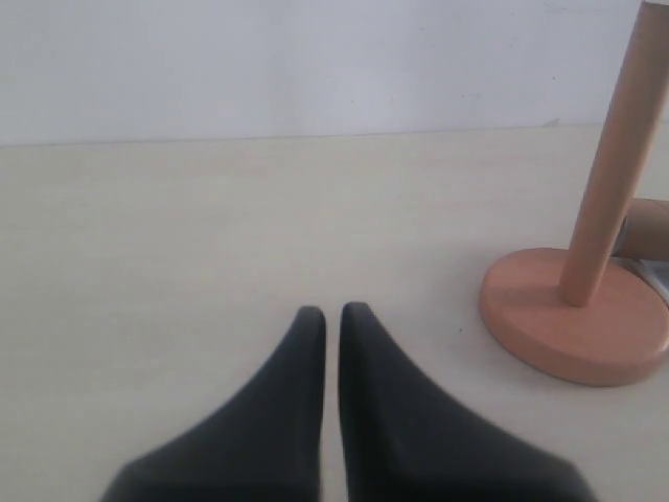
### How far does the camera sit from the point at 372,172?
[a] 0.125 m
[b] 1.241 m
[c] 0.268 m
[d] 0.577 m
[d] 0.577 m

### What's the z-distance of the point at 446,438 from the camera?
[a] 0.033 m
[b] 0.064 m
[b] 0.064 m

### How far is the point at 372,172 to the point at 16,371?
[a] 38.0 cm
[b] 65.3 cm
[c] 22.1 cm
[a] 38.0 cm

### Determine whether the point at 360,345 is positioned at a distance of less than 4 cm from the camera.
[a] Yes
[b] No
[b] No

